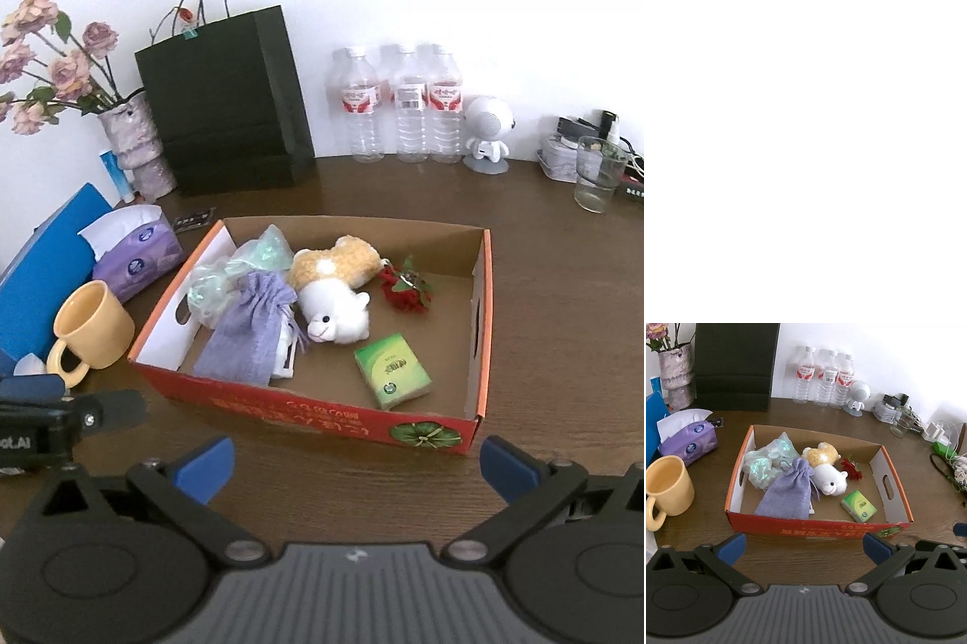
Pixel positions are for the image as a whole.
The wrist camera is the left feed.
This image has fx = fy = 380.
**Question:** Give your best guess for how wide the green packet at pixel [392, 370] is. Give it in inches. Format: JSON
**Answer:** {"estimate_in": 2.1}

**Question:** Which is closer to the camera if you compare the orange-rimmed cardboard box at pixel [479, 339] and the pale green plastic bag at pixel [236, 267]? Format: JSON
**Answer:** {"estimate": "orange-rimmed cardboard box"}

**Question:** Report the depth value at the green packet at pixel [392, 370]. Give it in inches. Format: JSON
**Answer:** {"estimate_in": 13.6}

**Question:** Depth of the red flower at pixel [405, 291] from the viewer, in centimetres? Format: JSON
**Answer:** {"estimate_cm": 37.4}

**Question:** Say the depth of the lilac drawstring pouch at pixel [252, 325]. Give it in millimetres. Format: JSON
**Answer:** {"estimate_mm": 363}

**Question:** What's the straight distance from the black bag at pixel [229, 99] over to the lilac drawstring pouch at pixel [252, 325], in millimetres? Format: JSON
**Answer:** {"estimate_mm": 411}

